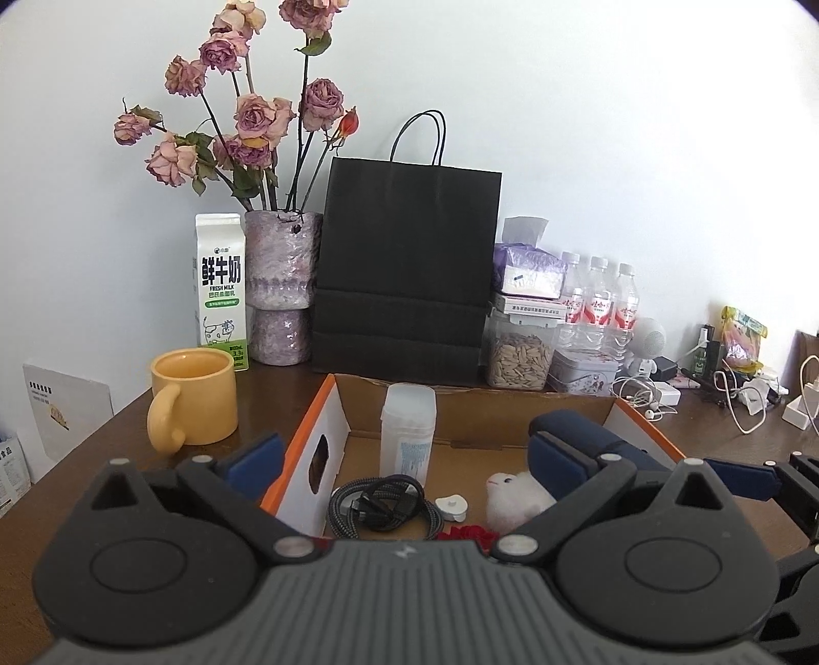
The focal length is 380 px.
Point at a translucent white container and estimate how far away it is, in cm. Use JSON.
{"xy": [408, 435], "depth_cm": 29.8}
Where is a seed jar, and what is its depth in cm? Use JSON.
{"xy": [520, 358], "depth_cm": 57.5}
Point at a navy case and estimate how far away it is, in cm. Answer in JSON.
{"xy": [588, 435], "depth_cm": 27.0}
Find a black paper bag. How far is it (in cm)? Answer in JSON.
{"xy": [406, 266], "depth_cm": 54.9}
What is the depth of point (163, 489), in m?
0.075
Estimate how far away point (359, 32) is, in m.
0.529
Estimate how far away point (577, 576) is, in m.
0.048
